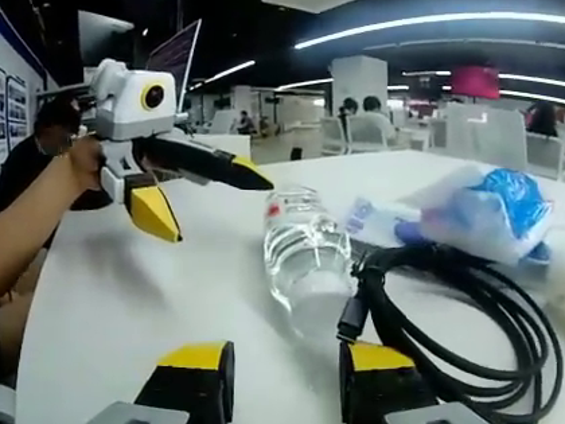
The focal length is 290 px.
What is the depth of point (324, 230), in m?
0.18
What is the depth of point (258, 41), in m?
4.68
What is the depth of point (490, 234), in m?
0.17
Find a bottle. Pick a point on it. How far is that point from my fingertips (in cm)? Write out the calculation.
Where the fingertips would meet: pixel (307, 332), depth ≈ 12.8 cm
Bottle: pixel (307, 248), depth ≈ 16.5 cm
Forward = object depth − fingertip depth = 16.5 − 12.8 = 3.7 cm
Right of the fingertips ≈ 0.2 cm
Down from the fingertips ≈ -3.6 cm
Straight-line distance = √(forward² + right² + down²) = √(3.7² + 0.2² + (-3.6)²) = 5.2 cm
